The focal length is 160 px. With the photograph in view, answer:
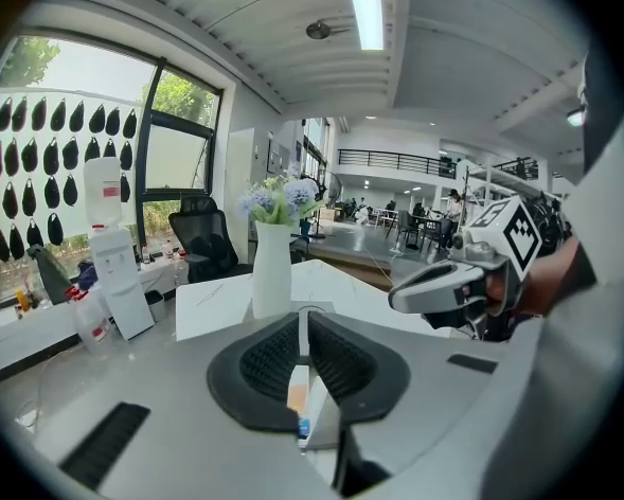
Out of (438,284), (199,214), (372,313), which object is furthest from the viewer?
(199,214)

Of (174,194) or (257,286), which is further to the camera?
(174,194)

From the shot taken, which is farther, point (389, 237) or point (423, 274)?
point (389, 237)

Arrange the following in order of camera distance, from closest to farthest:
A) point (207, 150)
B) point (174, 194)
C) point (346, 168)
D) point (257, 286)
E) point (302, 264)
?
point (257, 286) < point (302, 264) < point (174, 194) < point (207, 150) < point (346, 168)

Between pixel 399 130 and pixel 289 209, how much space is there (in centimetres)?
644.9

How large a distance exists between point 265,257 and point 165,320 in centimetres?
157.8

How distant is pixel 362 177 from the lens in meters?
5.277

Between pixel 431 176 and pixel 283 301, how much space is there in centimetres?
639.9

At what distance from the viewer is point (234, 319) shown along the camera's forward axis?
40.5 cm

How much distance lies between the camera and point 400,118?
1804 millimetres

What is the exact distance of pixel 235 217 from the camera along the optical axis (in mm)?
1770

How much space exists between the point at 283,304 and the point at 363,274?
2106 mm

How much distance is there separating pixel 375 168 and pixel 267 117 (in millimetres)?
4177

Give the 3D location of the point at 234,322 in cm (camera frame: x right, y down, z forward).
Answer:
(-21.0, 20.4, 39.4)

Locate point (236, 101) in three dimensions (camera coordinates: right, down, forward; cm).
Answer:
(-96.3, -193.6, 144.3)

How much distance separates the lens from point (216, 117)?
58.66 inches

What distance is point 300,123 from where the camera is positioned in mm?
3169

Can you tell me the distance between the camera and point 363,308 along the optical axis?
52.6 cm

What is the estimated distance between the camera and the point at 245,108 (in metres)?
1.617

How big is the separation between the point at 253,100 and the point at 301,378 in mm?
2967

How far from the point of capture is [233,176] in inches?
64.72

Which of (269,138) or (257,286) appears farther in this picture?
(269,138)

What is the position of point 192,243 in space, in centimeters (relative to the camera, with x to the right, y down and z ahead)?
(-93.8, -4.2, 106.5)
